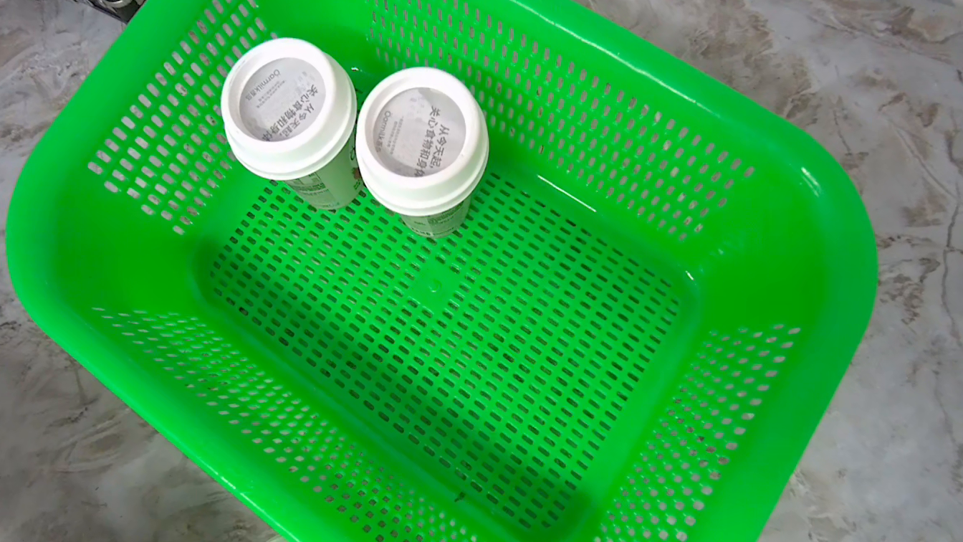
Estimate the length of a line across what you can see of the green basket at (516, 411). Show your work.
Real size ≈ 37.3 cm
Edges: (124, 30), (771, 509)
Apparent size = sqrt((771 - 124)^2 + (509 - 30)^2) = 805 px
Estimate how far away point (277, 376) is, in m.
0.305
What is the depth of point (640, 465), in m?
0.271
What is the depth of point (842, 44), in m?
0.329
